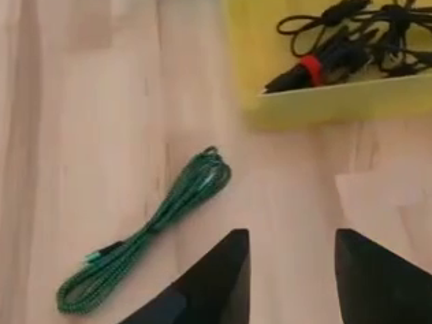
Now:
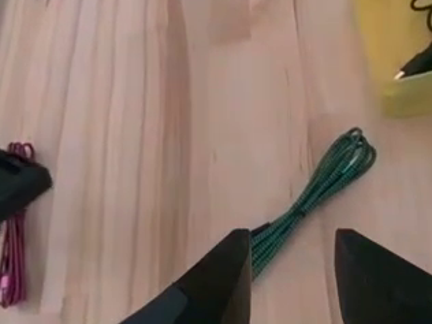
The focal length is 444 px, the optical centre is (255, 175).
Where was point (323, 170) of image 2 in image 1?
[178, 187]
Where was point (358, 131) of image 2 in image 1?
[215, 150]
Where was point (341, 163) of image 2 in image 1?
[196, 181]
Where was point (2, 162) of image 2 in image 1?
moved
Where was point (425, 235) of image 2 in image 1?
[275, 252]
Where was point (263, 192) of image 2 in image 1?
[116, 208]
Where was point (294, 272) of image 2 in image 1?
[145, 292]
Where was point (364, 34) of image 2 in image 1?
[226, 55]
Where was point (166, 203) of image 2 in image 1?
[6, 219]
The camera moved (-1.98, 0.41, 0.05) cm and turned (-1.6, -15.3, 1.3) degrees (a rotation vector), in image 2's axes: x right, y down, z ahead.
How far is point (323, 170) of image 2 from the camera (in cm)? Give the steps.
Same point in image 1: (178, 187)
Lens distortion: small
Without the rotation = (178, 187) rotated by (1.6, 15.3, -1.3) degrees = (298, 175)
Disparity in x = 298 - 323 = -25 px
Pixels from centre = 298 - 255 = 43 px
Depth = (focal length * move right - pixels from centre * move ahead) / disparity = (444 * (-1.98) - 43 * 0.05) / (-25) = (-879.12 - 2.15) / (-25) = -881.27 / (-25) = 35.3 cm
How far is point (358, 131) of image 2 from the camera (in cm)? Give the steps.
Same point in image 1: (215, 150)
Lens distortion: small
Without the rotation = (215, 150) rotated by (1.6, 15.3, -1.3) degrees = (334, 137)
Disparity in x = 334 - 358 = -24 px
Pixels from centre = 334 - 255 = 79 px
Depth = (focal length * move right - pixels from centre * move ahead) / disparity = (444 * (-1.98) - 79 * 0.05) / (-24) = (-879.12 - 3.95) / (-24) = -883.07 / (-24) = 36.8 cm
